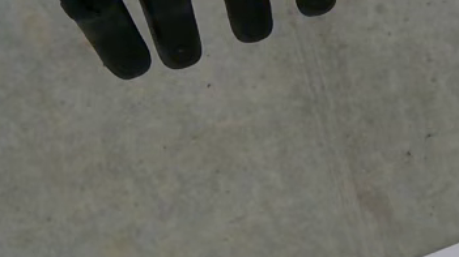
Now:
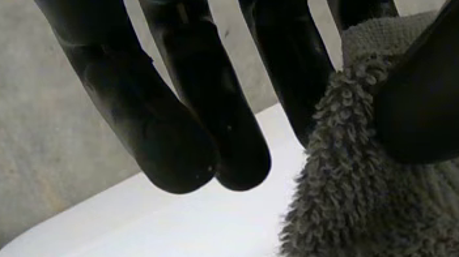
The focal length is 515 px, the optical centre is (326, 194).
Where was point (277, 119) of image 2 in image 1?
out of view
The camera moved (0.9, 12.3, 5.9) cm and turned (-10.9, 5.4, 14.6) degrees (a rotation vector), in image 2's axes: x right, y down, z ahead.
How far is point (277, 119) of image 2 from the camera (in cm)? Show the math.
In image 1: out of view, so can't triangulate
Estimated depth ≈ 63.6 cm
